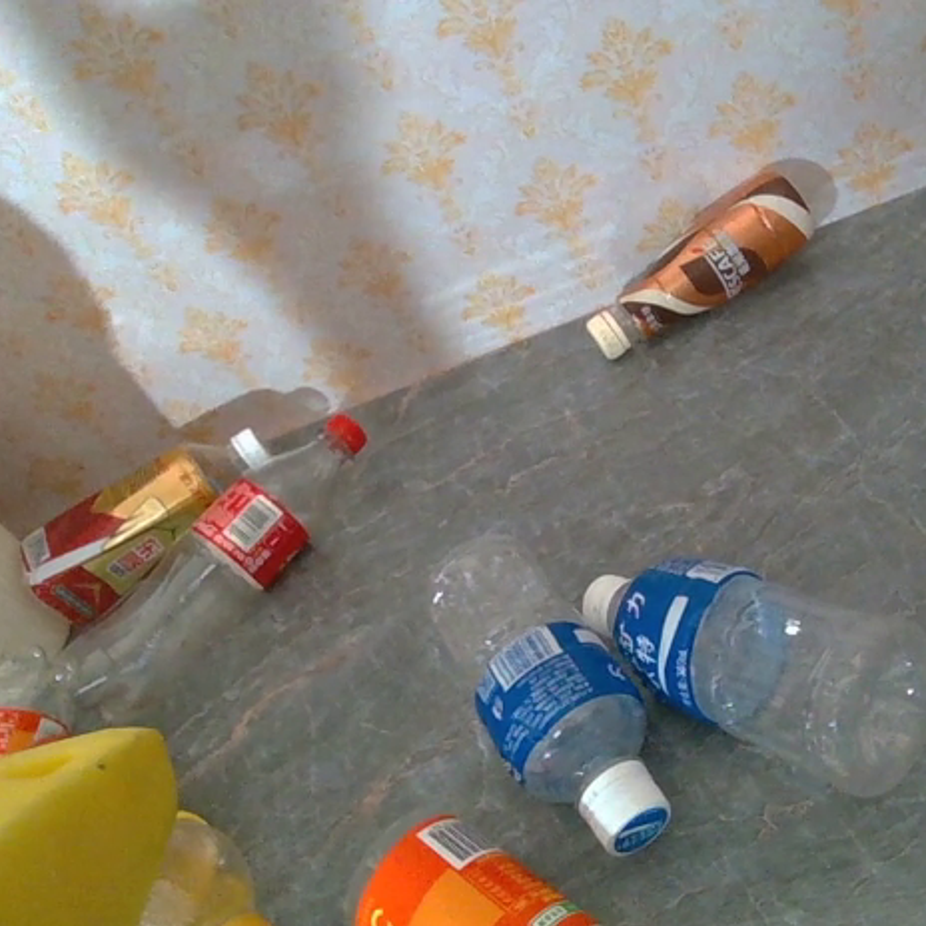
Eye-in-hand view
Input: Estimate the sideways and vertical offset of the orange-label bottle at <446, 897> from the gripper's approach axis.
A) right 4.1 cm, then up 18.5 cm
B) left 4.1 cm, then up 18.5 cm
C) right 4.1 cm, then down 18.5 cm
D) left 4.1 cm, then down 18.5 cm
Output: D)
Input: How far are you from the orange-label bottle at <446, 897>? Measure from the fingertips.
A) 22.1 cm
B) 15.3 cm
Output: A)
